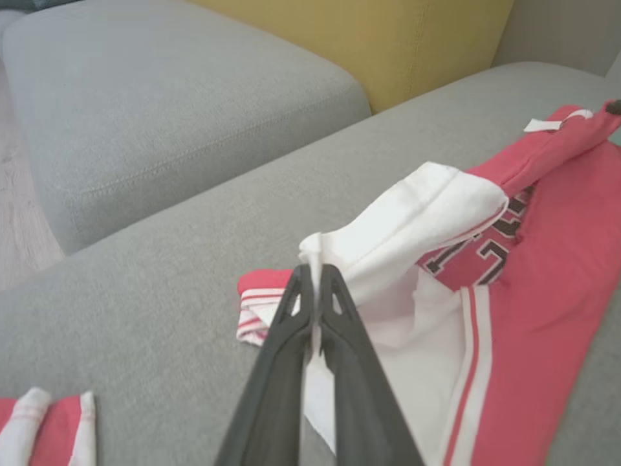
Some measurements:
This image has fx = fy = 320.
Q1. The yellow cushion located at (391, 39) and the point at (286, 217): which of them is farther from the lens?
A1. the yellow cushion located at (391, 39)

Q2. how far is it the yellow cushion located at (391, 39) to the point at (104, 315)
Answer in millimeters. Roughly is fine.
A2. roughly 600 millimeters

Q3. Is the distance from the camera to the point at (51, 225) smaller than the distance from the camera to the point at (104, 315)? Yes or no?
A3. no

